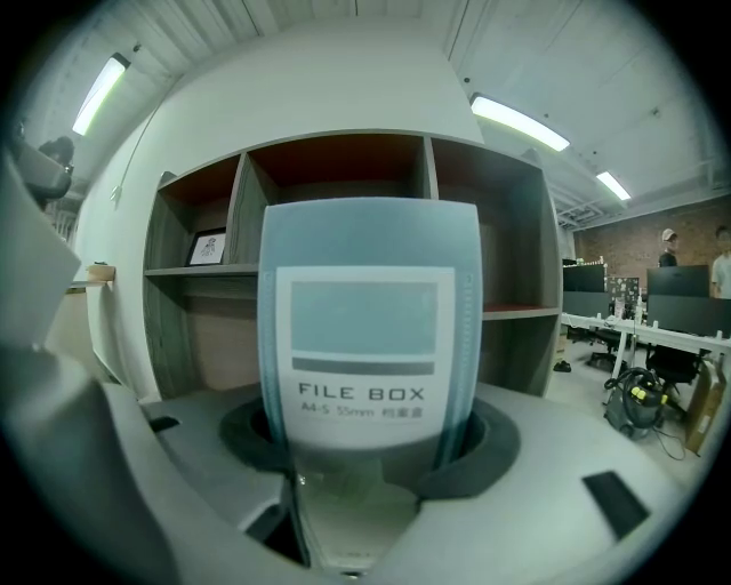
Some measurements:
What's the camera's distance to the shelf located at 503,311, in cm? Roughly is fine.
21 cm
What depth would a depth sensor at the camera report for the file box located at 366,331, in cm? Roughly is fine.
5 cm
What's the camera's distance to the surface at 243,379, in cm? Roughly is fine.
35 cm
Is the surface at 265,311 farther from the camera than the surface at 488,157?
no
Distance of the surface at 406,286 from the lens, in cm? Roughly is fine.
5 cm
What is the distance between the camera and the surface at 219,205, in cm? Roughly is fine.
35 cm
